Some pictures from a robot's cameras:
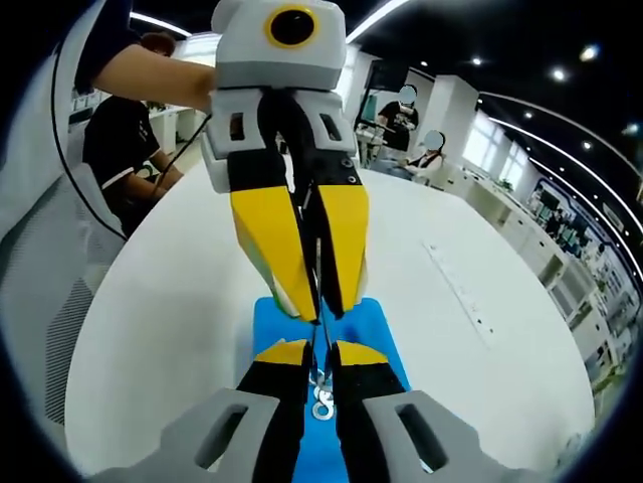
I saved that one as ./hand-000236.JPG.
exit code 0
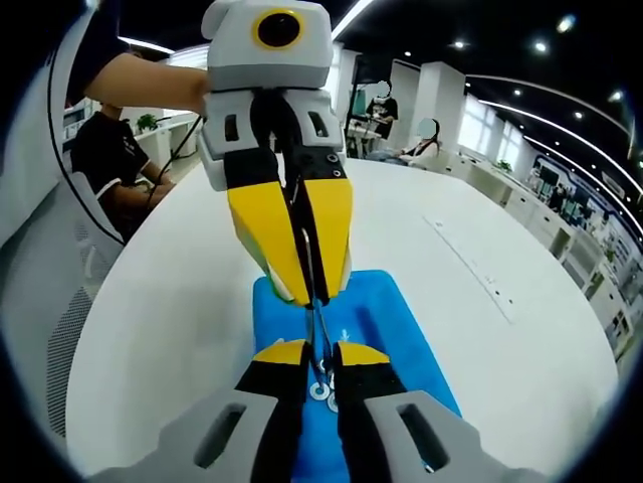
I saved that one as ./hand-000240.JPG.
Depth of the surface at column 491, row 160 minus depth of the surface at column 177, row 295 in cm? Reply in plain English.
Relative to the surface at column 177, row 295, the surface at column 491, row 160 is further back by 380.5 cm.

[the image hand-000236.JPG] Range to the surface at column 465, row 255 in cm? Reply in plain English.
The surface at column 465, row 255 lies at roughly 45.4 cm from the camera.

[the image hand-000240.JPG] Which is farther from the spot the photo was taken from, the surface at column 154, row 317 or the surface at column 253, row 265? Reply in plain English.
Of the pair the surface at column 154, row 317 and the surface at column 253, row 265, the one farther out is the surface at column 253, row 265.

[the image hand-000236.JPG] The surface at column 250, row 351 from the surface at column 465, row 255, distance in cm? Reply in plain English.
A straight line from the surface at column 250, row 351 to the surface at column 465, row 255 would be 51.7 cm long.

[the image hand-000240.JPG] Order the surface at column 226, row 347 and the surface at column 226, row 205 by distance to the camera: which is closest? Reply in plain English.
When the surface at column 226, row 347 and the surface at column 226, row 205 are compared by distance to the camera, the closer is the surface at column 226, row 347.

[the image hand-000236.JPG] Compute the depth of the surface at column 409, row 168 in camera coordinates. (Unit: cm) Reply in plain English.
From the lens, the surface at column 409, row 168 is about 202.2 cm away.

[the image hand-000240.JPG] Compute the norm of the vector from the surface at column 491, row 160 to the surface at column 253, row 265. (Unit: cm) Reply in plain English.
The real-world distance between the surface at column 491, row 160 and the surface at column 253, row 265 is approximately 634.9 cm.

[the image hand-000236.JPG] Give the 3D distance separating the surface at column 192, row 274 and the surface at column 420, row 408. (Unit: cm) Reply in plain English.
The vector from the surface at column 192, row 274 to the surface at column 420, row 408 has a length of 27.8 cm.

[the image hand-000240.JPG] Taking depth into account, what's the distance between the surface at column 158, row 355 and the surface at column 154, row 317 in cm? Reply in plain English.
The 3D distance between the surface at column 158, row 355 and the surface at column 154, row 317 comes to 4.7 cm.

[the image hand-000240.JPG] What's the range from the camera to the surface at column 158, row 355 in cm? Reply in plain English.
Along the camera's viewing axis, the surface at column 158, row 355 is 13.4 cm out.

